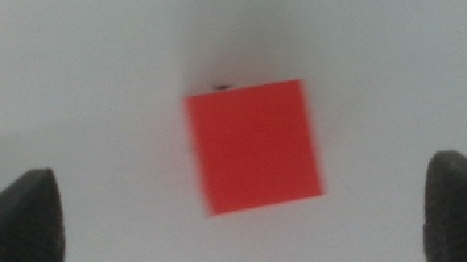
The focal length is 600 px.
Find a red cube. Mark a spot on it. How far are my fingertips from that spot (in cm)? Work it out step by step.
Where the fingertips would meet: at (257, 198), depth: about 11.9 cm
Red cube: at (251, 131), depth: about 24.6 cm
Ahead = object depth - fingertip depth = 24.6 - 11.9 = 12.7 cm
Right of the fingertips: about 0.1 cm
Down from the fingertips: about 0.3 cm
Total distance = sqrt(ahead^2 + right^2 + down^2) = sqrt(12.7^2 + 0.1^2 + 0.3^2) = 12.7 cm
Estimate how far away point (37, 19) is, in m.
0.282
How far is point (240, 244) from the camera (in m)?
0.285
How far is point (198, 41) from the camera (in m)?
0.289
